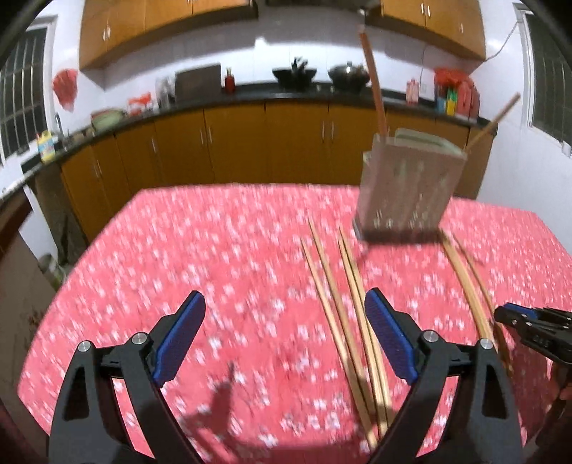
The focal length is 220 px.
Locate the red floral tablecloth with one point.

(179, 250)

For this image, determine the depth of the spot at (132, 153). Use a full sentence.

The spot at (132, 153) is at a depth of 124.5 cm.

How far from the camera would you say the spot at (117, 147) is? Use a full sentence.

The camera sees the spot at (117, 147) at a depth of 119.9 cm.

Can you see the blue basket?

no

